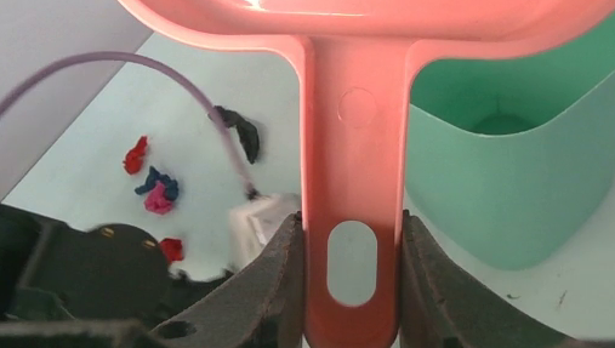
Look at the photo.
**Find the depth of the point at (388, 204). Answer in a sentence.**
The point at (388, 204) is at a depth of 129 millimetres.

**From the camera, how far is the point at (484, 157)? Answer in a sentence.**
The distance from the camera to the point at (484, 157) is 347 millimetres.

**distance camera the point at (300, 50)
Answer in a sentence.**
The estimated depth of the point at (300, 50) from the camera is 120 millimetres.

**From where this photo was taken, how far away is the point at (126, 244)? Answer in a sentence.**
The distance from the camera to the point at (126, 244) is 296 millimetres.

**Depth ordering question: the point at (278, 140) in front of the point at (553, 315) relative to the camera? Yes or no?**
no

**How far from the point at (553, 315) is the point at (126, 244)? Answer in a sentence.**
Taking depth into account, the point at (126, 244) and the point at (553, 315) are 391 millimetres apart.

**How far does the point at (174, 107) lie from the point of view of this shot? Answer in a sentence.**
From where the picture was taken, the point at (174, 107) is about 834 millimetres away.

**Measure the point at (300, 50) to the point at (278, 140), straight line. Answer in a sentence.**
Taking depth into account, the point at (300, 50) and the point at (278, 140) are 602 millimetres apart.

